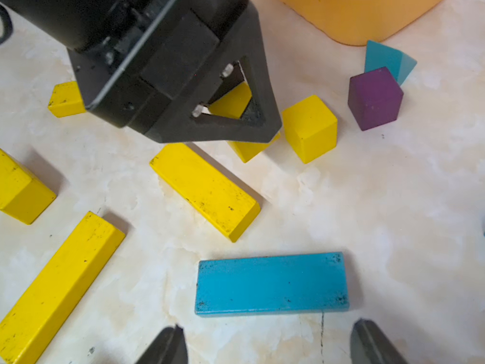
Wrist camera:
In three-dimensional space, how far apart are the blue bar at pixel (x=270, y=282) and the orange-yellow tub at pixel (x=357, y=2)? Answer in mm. Around 206 millimeters.
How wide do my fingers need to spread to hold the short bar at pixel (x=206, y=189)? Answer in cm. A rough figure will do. Around 3 centimeters.
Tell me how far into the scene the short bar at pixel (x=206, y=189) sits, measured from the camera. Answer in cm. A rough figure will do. Around 23 centimeters.
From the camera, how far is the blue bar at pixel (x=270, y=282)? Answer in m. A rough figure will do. Around 0.19 meters.
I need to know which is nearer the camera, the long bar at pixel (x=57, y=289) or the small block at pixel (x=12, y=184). The long bar.
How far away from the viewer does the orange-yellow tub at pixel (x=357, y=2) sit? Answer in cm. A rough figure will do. Around 25 centimeters.
